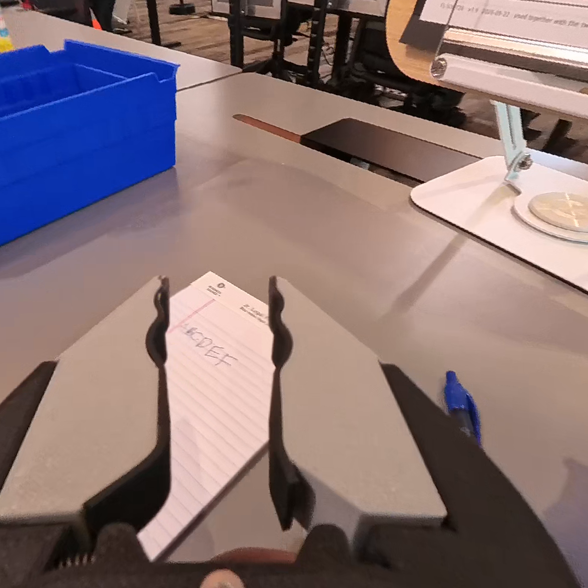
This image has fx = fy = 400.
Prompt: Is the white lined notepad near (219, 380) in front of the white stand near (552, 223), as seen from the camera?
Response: Yep

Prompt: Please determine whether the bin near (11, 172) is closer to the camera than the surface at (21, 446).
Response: Nope

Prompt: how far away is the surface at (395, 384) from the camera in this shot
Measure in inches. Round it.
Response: 4 in from the camera.

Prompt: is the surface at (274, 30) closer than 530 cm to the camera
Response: Yep

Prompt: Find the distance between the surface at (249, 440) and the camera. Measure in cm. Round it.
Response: Close to 21 cm.

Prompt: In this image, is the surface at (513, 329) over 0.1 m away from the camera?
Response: Yep

